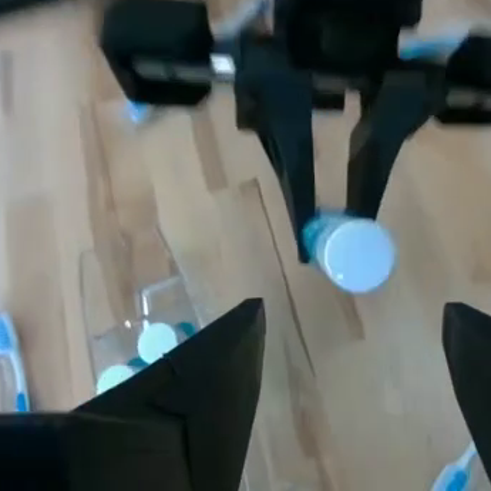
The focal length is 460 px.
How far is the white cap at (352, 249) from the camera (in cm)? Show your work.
Actual span ≈ 2.4 cm
Edge pixels: (332, 229), (383, 280)
Span in pixels = √((383 - 332)² + (280 - 229)²) = 72 px
Distance = focal length × actual span / span in pixels = 460 × 2.4 / 72 = 15.3 cm
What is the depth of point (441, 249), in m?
0.352
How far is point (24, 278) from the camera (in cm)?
37.5
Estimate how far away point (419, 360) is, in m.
0.321
